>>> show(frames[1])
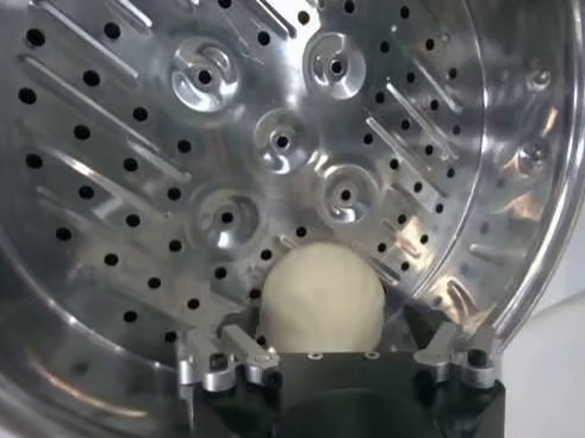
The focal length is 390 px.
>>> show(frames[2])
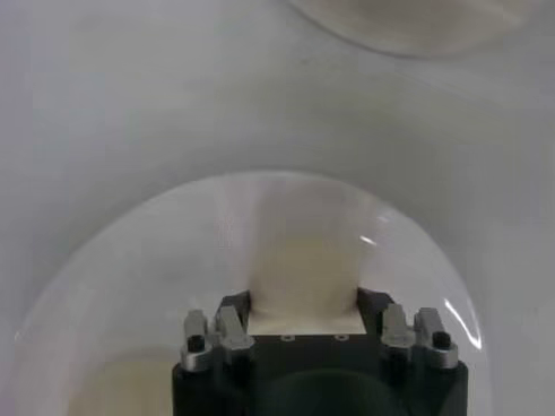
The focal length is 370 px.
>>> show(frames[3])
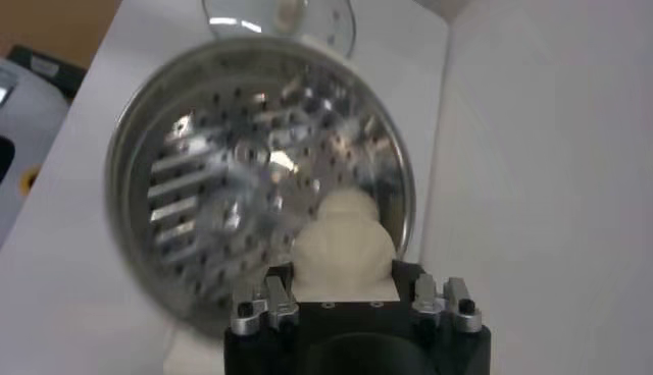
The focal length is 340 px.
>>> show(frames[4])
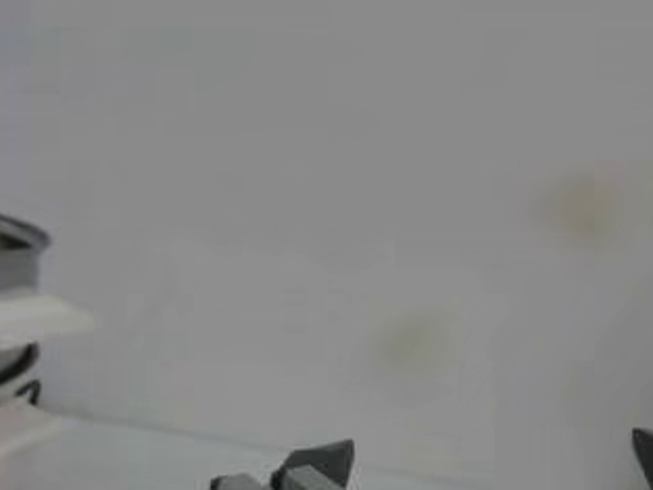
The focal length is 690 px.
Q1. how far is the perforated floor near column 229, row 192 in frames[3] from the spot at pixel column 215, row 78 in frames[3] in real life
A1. Somewhere around 12.4 cm.

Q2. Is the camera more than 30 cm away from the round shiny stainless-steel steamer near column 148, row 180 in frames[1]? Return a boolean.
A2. false

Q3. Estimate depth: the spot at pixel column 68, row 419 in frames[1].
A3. Roughly 15.2 cm.

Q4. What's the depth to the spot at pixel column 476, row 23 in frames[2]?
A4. Close to 28.1 cm.

